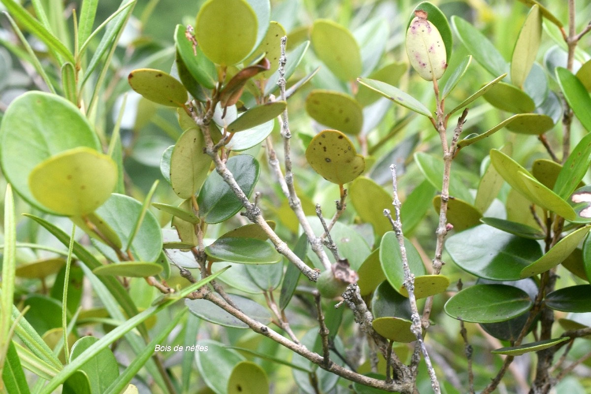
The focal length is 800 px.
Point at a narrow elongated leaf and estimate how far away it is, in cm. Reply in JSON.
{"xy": [526, 47], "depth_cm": 30.8}
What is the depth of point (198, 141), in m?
0.252
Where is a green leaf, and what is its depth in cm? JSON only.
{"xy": [491, 252], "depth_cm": 29.3}
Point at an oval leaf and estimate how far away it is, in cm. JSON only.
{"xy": [487, 303], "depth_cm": 28.6}
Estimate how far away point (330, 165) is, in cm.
27.0
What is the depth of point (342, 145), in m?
0.264
